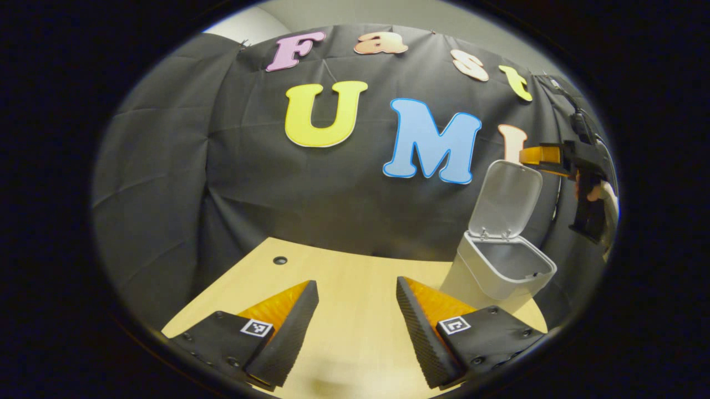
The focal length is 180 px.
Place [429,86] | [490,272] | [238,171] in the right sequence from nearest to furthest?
[490,272]
[429,86]
[238,171]

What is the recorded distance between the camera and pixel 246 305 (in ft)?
1.22

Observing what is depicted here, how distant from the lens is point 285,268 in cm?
59.5

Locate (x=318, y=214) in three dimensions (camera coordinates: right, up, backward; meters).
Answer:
(-0.145, -0.055, -0.686)

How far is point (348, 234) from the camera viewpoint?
70.0 centimetres

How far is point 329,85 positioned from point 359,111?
184mm

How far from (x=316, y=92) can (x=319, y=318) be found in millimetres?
879

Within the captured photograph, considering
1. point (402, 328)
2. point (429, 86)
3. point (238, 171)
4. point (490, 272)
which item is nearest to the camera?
point (490, 272)

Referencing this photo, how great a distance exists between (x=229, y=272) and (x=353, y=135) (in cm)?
73.5

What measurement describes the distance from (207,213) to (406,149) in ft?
3.50

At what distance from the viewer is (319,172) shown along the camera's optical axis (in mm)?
637

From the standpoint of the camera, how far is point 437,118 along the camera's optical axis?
1.759 feet

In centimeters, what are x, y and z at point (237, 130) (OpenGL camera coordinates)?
(-54.1, 37.1, -61.6)

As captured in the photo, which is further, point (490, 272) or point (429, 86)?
point (429, 86)

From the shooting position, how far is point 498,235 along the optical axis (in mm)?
349

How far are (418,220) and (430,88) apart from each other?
1.961 ft

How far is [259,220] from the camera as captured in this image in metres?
0.73

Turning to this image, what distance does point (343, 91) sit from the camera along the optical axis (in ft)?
1.77

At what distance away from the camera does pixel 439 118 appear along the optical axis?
535 mm

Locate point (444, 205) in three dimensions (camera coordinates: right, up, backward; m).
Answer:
(0.338, -0.015, -0.616)

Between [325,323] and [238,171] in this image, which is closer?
[325,323]

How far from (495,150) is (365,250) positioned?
735mm

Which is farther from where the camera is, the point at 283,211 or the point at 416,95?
the point at 283,211
